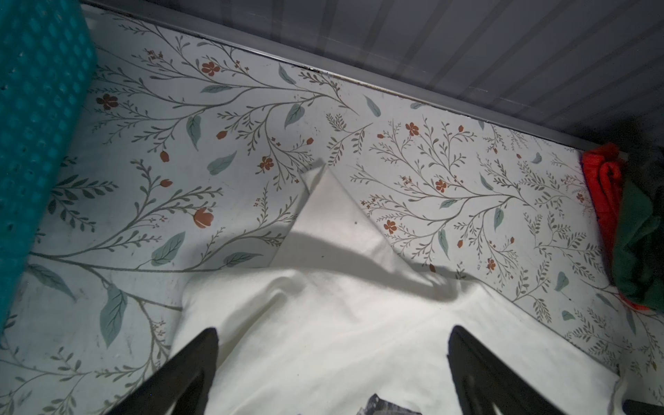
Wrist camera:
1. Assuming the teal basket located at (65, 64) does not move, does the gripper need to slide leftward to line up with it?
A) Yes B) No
A
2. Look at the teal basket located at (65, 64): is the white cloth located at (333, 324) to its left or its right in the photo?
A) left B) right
B
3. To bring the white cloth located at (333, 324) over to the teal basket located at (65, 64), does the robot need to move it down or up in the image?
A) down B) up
B
